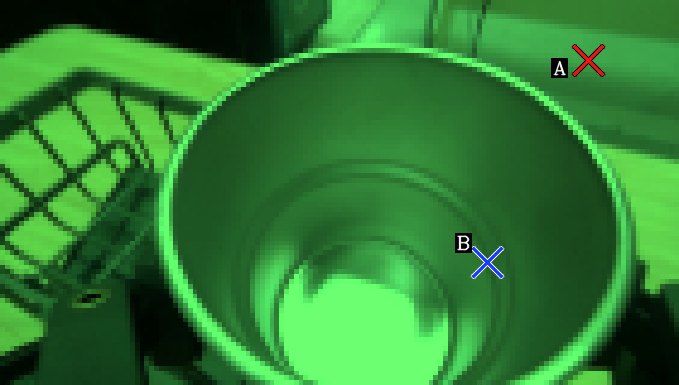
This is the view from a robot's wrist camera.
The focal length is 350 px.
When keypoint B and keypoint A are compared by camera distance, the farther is keypoint A.
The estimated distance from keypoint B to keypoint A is eighty-three inches.
